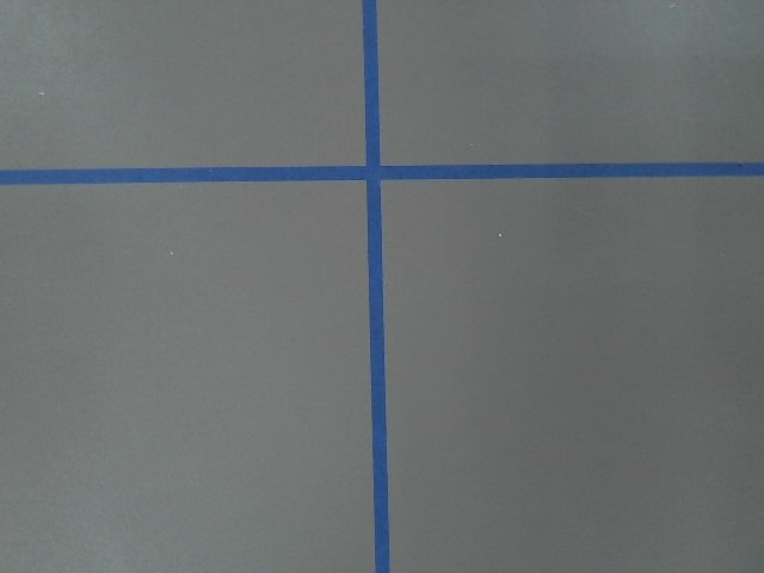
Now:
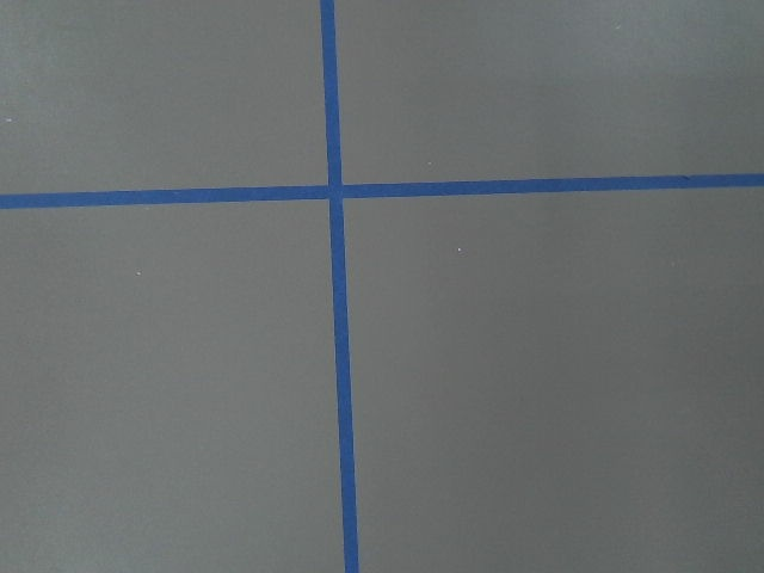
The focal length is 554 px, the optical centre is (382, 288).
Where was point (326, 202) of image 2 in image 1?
[363, 183]
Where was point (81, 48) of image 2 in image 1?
[116, 20]
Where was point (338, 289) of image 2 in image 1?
[374, 274]
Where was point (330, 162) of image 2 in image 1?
[368, 143]
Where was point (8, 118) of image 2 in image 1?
[41, 91]
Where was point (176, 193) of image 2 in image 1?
[210, 172]
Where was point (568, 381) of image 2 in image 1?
[610, 374]
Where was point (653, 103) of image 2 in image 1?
[706, 86]
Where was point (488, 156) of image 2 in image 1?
[533, 139]
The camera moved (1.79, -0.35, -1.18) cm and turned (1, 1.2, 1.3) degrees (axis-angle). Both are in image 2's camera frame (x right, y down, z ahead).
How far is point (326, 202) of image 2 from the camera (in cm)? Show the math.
In image 1: (363, 183)
Lens distortion: small
Corrected for the turn = (363, 183) rotated by (-1, -1.2, -1.3) degrees = (349, 193)
Disparity in x = 349 - 326 = 23 px
Pixels from centre = 349 - 382 = -33 px
Depth = (focal length × move right - pixels from centre × move ahead) / disparity = (554 × 1.79 - (-33) × (-1.18)) / 23 = (991.66 - 38.94) / 23 = 952.72 / 23 = 41.4 cm
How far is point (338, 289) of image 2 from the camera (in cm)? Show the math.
In image 1: (374, 274)
Lens distortion: small
Corrected for the turn = (374, 274) rotated by (-1, -1.2, -1.3) degrees = (362, 284)
Disparity in x = 362 - 338 = 24 px
Pixels from centre = 362 - 382 = -20 px
Depth = (focal length × move right - pixels from centre × move ahead) / disparity = (554 × 1.79 - (-20) × (-1.18)) / 24 = (991.66 - 23.6) / 24 = 968.06 / 24 = 40.3 cm
